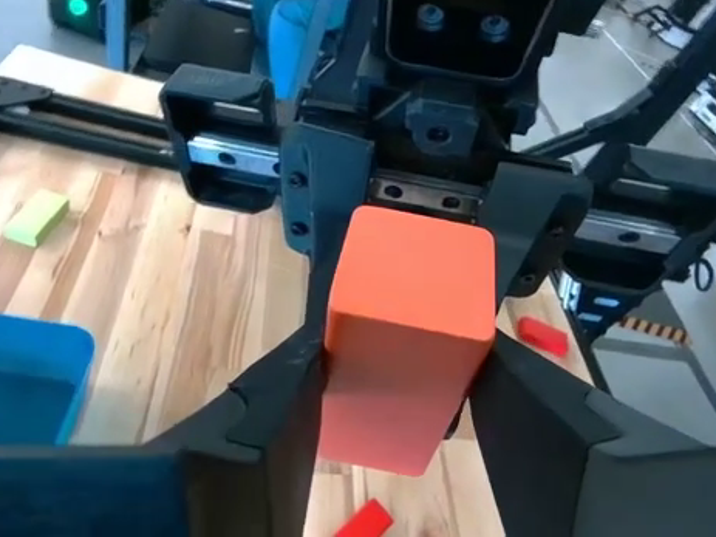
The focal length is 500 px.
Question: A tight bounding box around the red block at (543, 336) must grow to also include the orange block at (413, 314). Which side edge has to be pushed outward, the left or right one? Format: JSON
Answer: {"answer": "left"}

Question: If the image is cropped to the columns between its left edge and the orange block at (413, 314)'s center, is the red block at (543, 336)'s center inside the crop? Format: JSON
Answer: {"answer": "no"}

